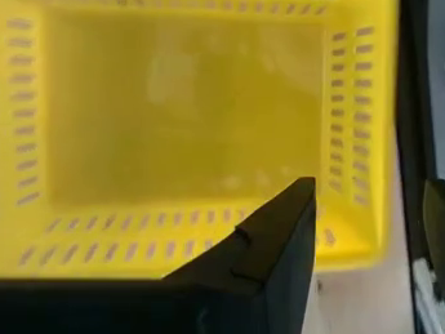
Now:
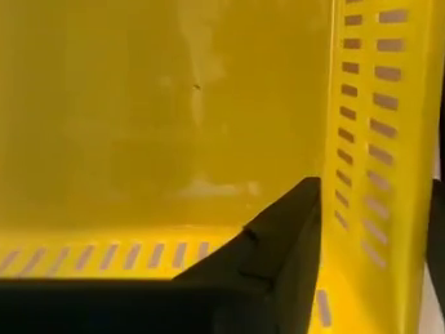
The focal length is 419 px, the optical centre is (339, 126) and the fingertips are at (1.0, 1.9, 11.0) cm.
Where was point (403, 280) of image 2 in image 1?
[379, 215]
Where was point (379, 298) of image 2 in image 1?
[365, 225]
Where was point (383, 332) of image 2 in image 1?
[368, 241]
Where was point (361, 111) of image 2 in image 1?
[348, 110]
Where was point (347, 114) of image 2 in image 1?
[336, 114]
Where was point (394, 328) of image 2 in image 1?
[374, 240]
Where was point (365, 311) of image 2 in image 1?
[356, 231]
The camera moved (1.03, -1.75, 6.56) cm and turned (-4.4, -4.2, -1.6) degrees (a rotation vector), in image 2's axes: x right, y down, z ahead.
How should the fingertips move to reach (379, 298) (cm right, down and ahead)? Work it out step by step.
Same point in image 1: (365, 225)
Lens distortion: small
Corrected for the turn = (365, 225) rotated by (4.4, 4.2, 1.6) degrees = (393, 193)
Parallax in y = 193 − 298 = -105 px
Pixels from centre = 193 − 126 = 67 px
Depth = (focal length × move down − pixels from centre × move ahead) ÷ parallax = (419 × (-1.75) − 67 × 6.56) ÷ (-105) = (-733.25 − 439.52) ÷ (-105) = -1172.77 ÷ (-105) = 11.2 cm
Right of the camera = (x − centre x) × depth ÷ focal length = (379 − 339) × 11.2 ÷ 419 = 1.1 cm
Down from the camera = (y − centre y) × depth ÷ focal length = (298 − 126) × 11.2 ÷ 419 = 4.6 cm
From the fingertips = (right, down, depth) − fingertips = (1.1, 4.6, 11.2) − (1.0, 1.9, 11.0) = (0.1, 2.7, 0.2) cm
Would the fingertips close on that exact spot? no
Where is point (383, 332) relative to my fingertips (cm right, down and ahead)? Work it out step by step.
Same point in image 1: (368, 241)
Lens distortion: small
Corrected for the turn = (368, 241) rotated by (4.4, 4.2, 1.6) degrees = (396, 209)
Parallax in y = 209 − 332 = -123 px
Pixels from centre = 209 − 126 = 83 px
Depth = (focal length × move down − pixels from centre × move ahead) ÷ parallax = (419 × (-1.75) − 83 × 6.56) ÷ (-123) = (-733.25 − 544.48) ÷ (-123) = -1277.73 ÷ (-123) = 10.4 cm
Right of the camera = (x − centre x) × depth ÷ focal length = (383 − 339) × 10.4 ÷ 419 = 1.1 cm
Down from the camera = (y − centre y) × depth ÷ focal length = (332 − 126) × 10.4 ÷ 419 = 5.1 cm
From the fingertips = (right, down, depth) − fingertips = (1.1, 5.1, 10.4) − (1.0, 1.9, 11.0) = (0.1, 3.2, -0.6) cm
Would the fingertips close on that exact spot? no
